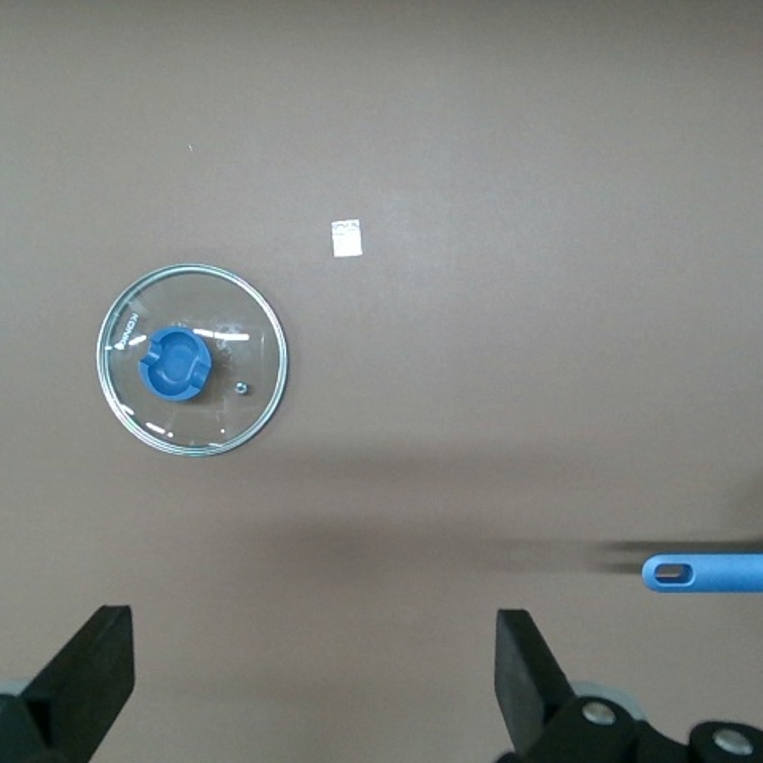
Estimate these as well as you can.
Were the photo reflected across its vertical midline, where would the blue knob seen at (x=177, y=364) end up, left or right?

right

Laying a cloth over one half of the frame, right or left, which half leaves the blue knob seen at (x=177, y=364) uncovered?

right

